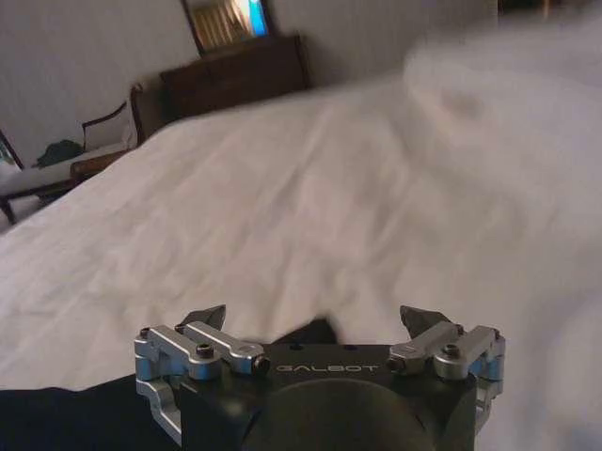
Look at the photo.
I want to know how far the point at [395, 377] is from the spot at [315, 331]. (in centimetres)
15 cm.
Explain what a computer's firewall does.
A firewall monitors network traffic and blocks connections that its rules don't allow.
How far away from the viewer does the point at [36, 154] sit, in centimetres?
383 cm.
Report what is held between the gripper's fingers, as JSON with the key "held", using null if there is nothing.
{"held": null}
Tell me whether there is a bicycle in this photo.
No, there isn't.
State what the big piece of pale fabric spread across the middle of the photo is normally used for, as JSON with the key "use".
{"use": "covering a bed"}
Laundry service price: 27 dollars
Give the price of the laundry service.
The laundry service costs 27 dollars.
